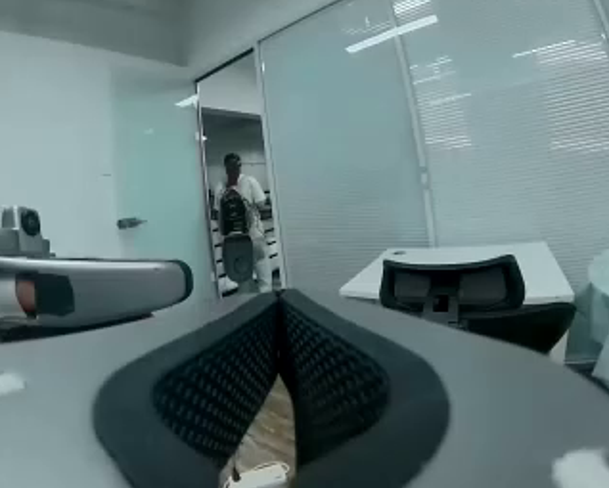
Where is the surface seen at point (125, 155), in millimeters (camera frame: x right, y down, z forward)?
(-1643, -726, 2283)

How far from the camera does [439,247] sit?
1.735 metres

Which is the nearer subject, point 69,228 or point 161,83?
point 69,228

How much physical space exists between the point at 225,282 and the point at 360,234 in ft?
6.333

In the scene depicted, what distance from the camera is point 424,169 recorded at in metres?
1.650

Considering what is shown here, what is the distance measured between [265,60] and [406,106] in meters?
1.327

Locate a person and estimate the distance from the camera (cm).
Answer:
(251, 190), 277.4 cm

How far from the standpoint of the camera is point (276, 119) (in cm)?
219.8

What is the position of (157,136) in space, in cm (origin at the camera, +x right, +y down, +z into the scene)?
(-144.8, -98.9, 249.0)

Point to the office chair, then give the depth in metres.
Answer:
(452,288), 0.646 metres

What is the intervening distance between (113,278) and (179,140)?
3010 millimetres

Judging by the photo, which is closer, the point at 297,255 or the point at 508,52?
the point at 508,52

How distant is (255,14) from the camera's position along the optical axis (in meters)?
1.997

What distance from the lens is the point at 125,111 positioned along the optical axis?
7.221 feet

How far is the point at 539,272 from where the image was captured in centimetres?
103.2

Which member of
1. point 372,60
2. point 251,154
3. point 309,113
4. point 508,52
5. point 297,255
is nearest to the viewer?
point 508,52

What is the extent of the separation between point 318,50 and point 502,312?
6.611ft

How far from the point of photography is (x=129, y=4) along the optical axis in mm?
1989

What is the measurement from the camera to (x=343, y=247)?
2132 millimetres
